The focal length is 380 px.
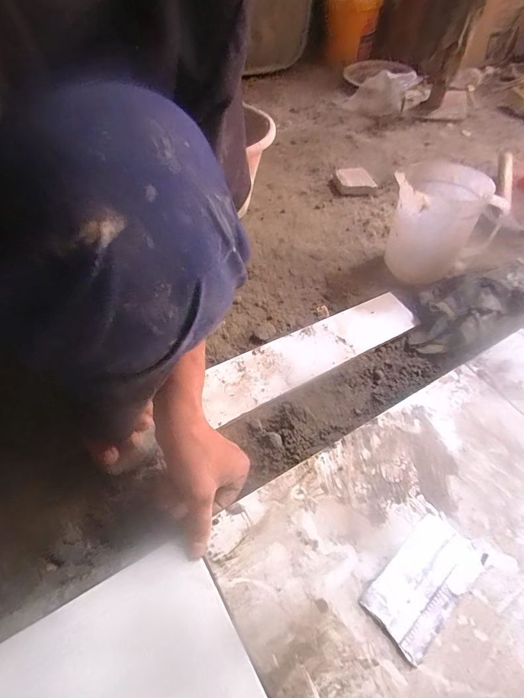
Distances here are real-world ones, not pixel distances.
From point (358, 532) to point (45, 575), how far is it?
31.1 cm

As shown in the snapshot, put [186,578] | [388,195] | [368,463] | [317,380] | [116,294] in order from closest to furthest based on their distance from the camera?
1. [116,294]
2. [186,578]
3. [368,463]
4. [317,380]
5. [388,195]

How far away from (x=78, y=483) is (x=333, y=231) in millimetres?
606

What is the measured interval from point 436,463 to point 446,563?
0.100 m

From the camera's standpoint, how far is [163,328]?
0.172 meters

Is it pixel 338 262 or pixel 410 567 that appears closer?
pixel 410 567

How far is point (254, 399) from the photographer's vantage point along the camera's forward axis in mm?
498

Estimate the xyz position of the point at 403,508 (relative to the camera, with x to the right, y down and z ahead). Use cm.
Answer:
(14.4, 16.2, 39.7)

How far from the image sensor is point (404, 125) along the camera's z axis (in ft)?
3.477

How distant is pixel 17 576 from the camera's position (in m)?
0.376

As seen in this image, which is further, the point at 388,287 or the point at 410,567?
the point at 388,287

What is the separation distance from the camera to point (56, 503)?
1.393 feet

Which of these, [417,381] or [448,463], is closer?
[448,463]

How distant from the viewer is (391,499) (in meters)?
0.402

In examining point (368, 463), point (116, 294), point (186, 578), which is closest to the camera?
point (116, 294)

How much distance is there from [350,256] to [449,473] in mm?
412

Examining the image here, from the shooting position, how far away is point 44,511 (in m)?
0.418

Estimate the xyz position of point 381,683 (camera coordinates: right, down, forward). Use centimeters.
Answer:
(9.4, 26.5, 31.2)

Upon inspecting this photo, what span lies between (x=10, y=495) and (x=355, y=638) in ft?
1.251

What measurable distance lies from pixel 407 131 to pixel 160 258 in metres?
1.118

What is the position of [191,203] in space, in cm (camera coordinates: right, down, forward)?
(-3.0, -6.2, 15.9)

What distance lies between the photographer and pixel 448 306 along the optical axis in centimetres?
59.5

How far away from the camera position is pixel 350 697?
30.5 centimetres
